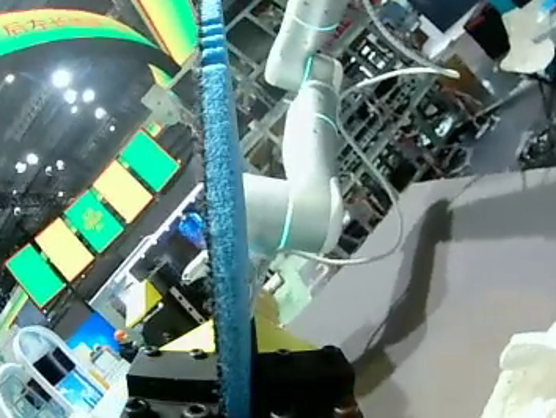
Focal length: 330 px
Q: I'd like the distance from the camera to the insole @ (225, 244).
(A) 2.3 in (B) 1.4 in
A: A
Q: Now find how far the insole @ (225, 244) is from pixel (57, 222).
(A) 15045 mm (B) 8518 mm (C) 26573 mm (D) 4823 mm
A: B
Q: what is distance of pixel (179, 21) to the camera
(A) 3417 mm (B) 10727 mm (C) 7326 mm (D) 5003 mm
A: D
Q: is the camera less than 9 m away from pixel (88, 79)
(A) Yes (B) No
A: A
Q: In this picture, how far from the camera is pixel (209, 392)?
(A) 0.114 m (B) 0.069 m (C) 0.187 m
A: B
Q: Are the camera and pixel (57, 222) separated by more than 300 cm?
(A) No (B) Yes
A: B
